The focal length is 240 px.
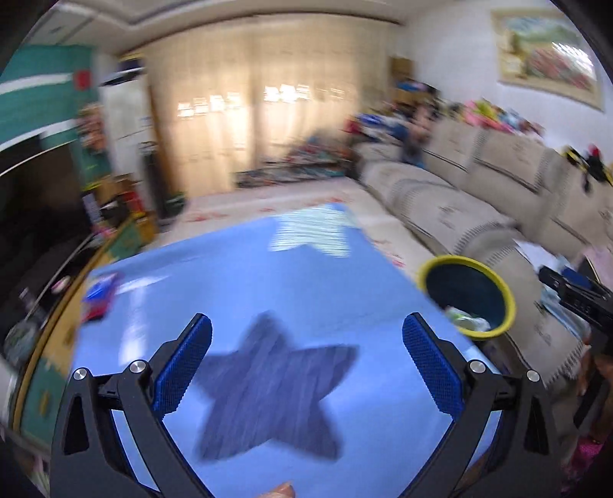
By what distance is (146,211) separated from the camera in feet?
6.671

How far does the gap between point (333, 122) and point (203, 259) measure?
2.681 m

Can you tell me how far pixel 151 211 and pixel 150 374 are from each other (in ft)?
8.506

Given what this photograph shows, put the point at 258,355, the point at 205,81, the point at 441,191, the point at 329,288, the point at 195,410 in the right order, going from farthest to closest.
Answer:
1. the point at 205,81
2. the point at 441,191
3. the point at 329,288
4. the point at 258,355
5. the point at 195,410

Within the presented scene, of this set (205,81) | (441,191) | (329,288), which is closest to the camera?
(329,288)

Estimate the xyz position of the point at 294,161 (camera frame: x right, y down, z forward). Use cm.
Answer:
(-11.3, -101.9, 248.5)

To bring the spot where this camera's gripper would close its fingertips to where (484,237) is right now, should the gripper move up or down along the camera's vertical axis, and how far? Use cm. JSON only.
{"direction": "up", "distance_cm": 10.4}

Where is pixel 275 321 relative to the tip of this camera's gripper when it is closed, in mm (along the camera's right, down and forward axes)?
(-38, 56, 167)

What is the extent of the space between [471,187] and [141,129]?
3.043 m

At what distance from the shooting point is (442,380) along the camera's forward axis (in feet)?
0.216

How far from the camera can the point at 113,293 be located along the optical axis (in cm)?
34.5

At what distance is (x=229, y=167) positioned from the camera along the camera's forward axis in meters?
2.605

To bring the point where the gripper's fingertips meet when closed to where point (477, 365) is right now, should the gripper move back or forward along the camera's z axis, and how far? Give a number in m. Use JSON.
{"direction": "back", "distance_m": 0.071}

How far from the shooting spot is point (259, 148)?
2.576 meters

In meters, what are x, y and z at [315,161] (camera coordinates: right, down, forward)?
(0.114, -0.986, 2.429)

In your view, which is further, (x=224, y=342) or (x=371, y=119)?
(x=371, y=119)

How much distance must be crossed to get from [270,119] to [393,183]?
5.539ft

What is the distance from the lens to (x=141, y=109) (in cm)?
166.6

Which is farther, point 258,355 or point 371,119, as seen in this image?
point 371,119

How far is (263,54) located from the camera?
75.63 inches

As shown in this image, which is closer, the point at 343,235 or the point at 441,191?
the point at 343,235

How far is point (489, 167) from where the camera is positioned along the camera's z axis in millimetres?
1182

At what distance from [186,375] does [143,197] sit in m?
2.624

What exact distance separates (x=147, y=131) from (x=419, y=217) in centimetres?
260.8

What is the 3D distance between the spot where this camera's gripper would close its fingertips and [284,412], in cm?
14.2

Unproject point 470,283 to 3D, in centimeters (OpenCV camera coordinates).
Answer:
(37.7, 7.0, 43.7)

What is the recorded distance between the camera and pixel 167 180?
2.283m
